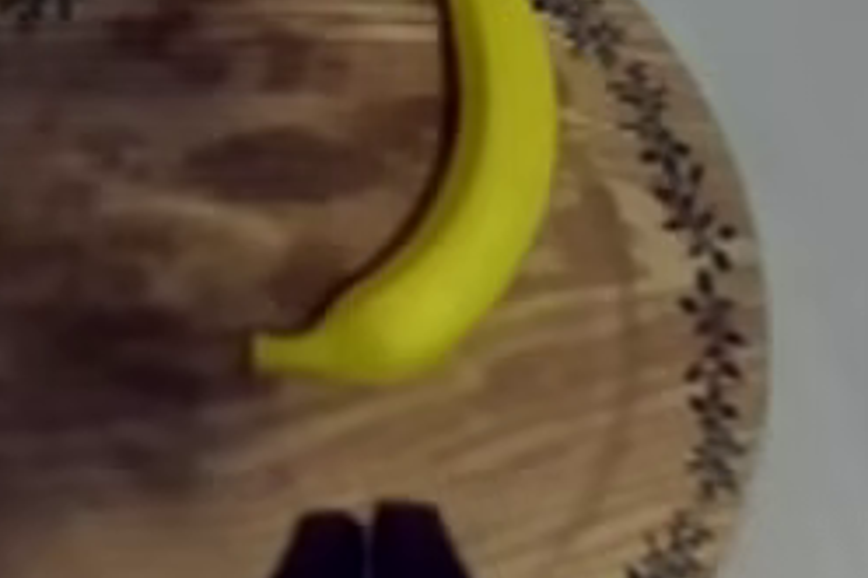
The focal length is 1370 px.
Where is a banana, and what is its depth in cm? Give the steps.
Position in the image: (435, 222)
Endpoints: (349, 385), (531, 6)
Size in pixels = √((531 − 349)² + (385 − 6)²) = 420 px
True size ≈ 12.8 cm
Distance from the camera = focal length × true size ÷ size in pixels = 1370 × 12.8 ÷ 420 = 41.8 cm
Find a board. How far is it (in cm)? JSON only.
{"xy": [85, 274], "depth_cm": 39.4}
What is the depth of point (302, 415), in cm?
41.0
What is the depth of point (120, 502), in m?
0.387
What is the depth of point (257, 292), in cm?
41.1
